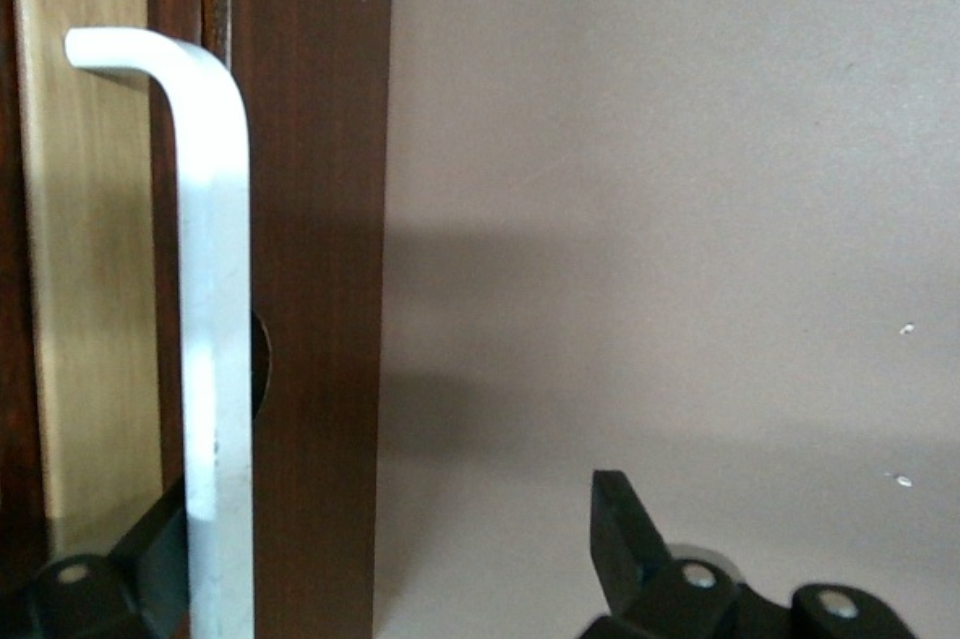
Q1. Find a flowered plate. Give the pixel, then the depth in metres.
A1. There isn't a flowered plate in this view.

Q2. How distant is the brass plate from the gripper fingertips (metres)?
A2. 0.107 m, roughly.

